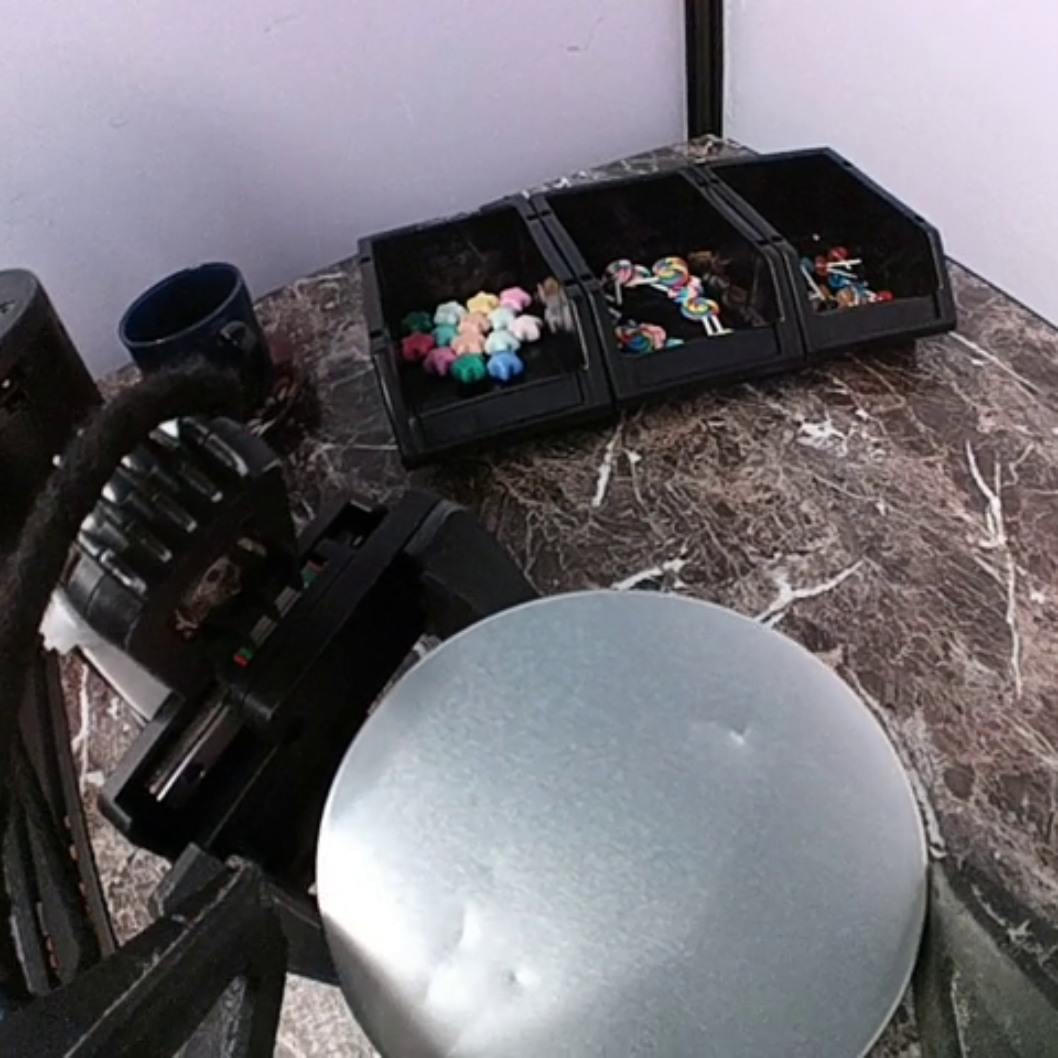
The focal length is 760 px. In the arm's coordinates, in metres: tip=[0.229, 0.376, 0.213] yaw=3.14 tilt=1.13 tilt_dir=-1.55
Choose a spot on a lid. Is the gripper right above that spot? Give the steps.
Lid: at (624, 849)
Spot straight below the gripper: (595, 913)
Error right in the image ≈ 0.004 m
Error up in the image ≈ 0.006 m
Image right, in the arm's axes = (cos(yaw), sin(yaw)) = (cos(3.14), sin(3.14)) = (-1.000, 0.002)
Image up, in the arm's axes = (-sin(yaw), cos(yaw)) = (-0.002, -1.000)
Move = error right × image right + error up × image up = 0.004 × (-1.000, 0.002) + 0.006 × (-0.002, -1.000) = (-0.004, -0.006) m
New position = tip + move = (0.229, 0.376) + (-0.004, -0.006) = (0.225, 0.370) m
Distance to move = √((-0.004)² + (-0.006)²) = 0.007 m
Lined up (within 0.02 m)? 0.007 < 0.02, so yes
